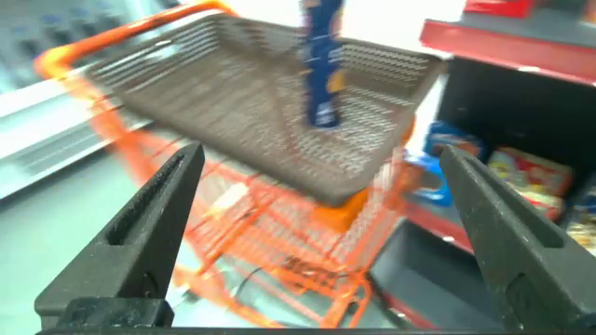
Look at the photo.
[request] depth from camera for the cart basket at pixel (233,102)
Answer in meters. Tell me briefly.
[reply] The camera is separated from the cart basket at pixel (233,102) by 0.554 m.
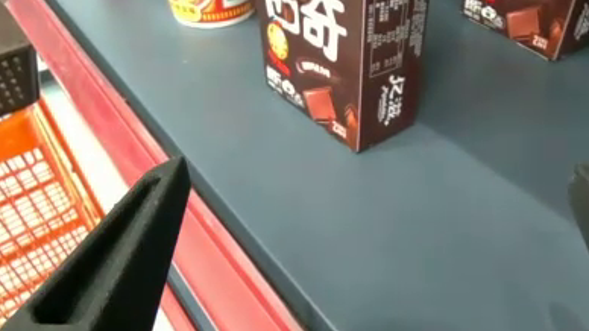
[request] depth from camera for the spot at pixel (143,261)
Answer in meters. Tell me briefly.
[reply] The camera is separated from the spot at pixel (143,261) by 0.100 m.
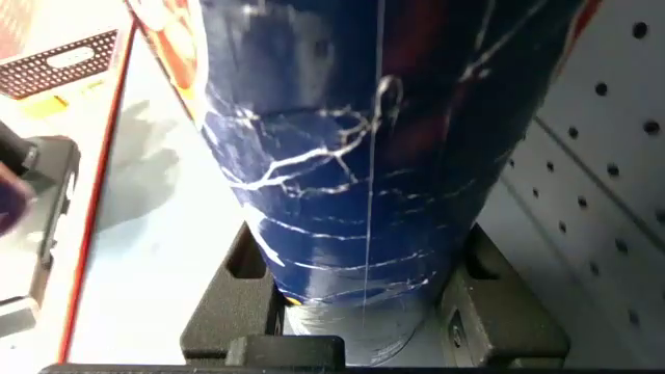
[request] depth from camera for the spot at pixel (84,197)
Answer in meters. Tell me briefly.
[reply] The camera is separated from the spot at pixel (84,197) by 0.281 m.
